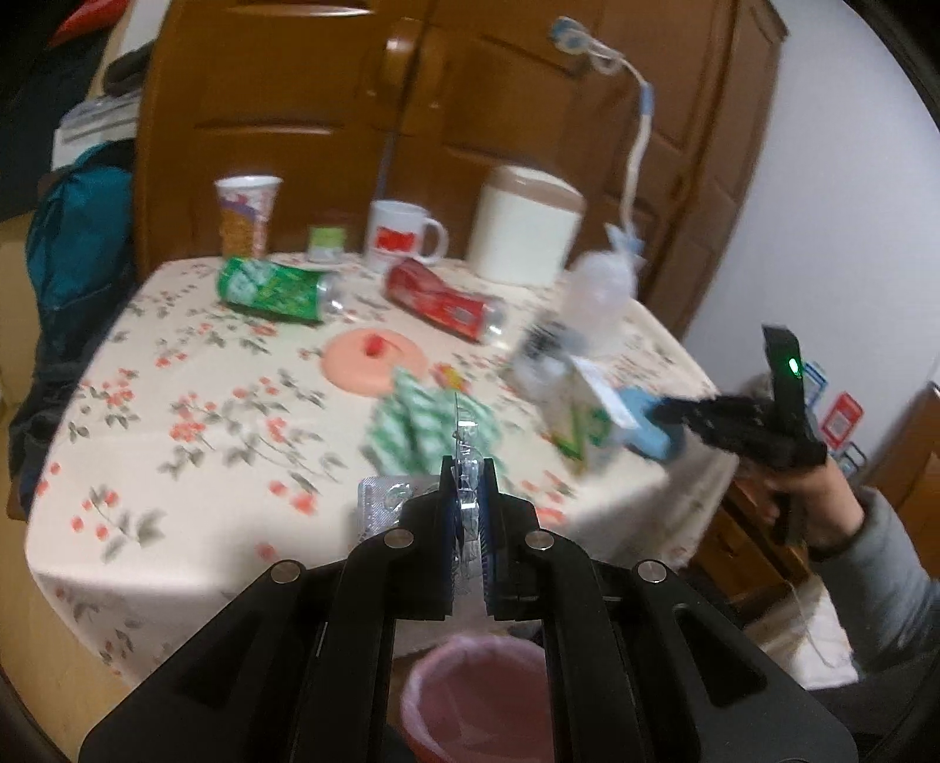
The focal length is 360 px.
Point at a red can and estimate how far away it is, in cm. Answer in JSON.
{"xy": [474, 316], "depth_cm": 39.3}
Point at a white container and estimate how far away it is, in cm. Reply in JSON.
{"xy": [527, 223], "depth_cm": 55.3}
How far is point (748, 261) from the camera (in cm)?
101.5
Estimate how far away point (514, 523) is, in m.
0.09
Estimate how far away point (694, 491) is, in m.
0.46
